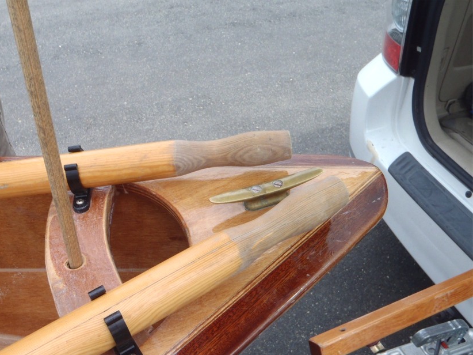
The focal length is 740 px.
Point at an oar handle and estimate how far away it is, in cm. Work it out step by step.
Position in the image: (292, 216)
Opposite edges: (243, 245), (345, 186)
Size in the image = √((345 − 243)² + (245 − 186)²) = 118 px
Actual size ≈ 13.1 cm
Depth = focal length × actual size / size in the image = 740 × 13.1 / 118 = 82.2 cm
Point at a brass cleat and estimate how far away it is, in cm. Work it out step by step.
Position in the image: (267, 191)
Opposite edges: (211, 201), (322, 171)
Size in the image = √((322 − 211)² + (201 − 171)²) = 115 px
Actual size ≈ 14.0 cm
Depth = focal length × actual size / size in the image = 740 × 14.0 / 115 = 90.1 cm
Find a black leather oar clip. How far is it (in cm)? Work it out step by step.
Position in the image: (77, 185)
Opposite edges: (70, 146), (82, 212)
Size in the image = √((82 − 70)² + (212 − 146)²) = 67 px
Actual size ≈ 8.4 cm
Depth = focal length × actual size / size in the image = 740 × 8.4 / 67 = 92.8 cm
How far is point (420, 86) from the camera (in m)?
1.150
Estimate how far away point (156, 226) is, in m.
1.011
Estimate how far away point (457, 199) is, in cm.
106.1
